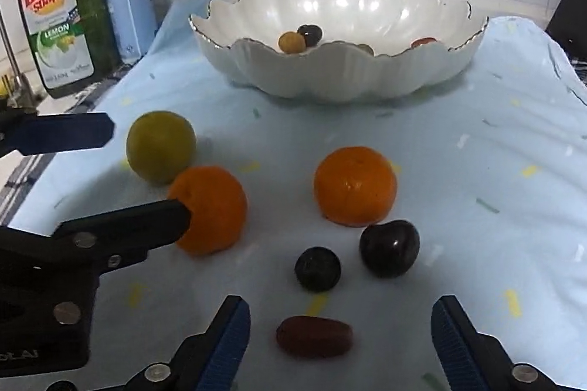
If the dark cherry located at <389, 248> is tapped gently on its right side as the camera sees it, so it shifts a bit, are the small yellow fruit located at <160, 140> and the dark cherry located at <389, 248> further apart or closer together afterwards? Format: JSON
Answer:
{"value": "closer together"}
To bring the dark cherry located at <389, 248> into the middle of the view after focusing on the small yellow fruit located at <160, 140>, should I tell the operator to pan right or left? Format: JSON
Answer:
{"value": "right"}
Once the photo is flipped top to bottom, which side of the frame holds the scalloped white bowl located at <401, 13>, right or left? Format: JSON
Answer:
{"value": "right"}
